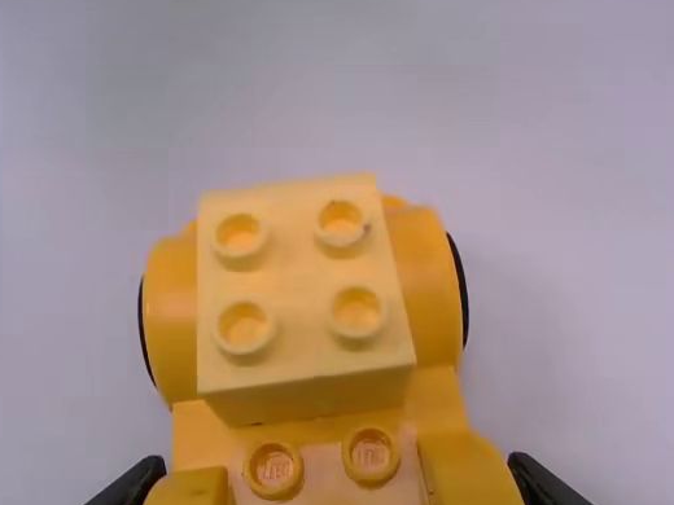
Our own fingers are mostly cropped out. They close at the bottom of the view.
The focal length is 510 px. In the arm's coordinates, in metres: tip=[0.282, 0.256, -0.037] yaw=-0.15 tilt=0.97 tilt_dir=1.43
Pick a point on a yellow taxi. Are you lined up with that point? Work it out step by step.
Yellow taxi: at (307, 286)
Spot straight below the gripper: (339, 484)
Error right in the picture ≈ -0.005 m
Error up in the picture ≈ 0.025 m
Picture right, in the arm's axes = (cos(yaw), sin(yaw)) = (cos(-0.15), sin(-0.15)) = (0.989, -0.149)
Picture up, in the arm's axes = (-sin(yaw), cos(yaw)) = (0.149, 0.989)
Move = error right × picture right + error up × picture up = -0.005 × (0.989, -0.149) + 0.025 × (0.149, 0.989) = (-0.001, 0.025) m
New position = tip + move = (0.282, 0.256) + (-0.001, 0.025) = (0.281, 0.281) m
Distance to move = √((-0.001)² + 0.025²) = 0.025 m
Lined up (within 0.02 m)? 0.025 ≥ 0.02, so no
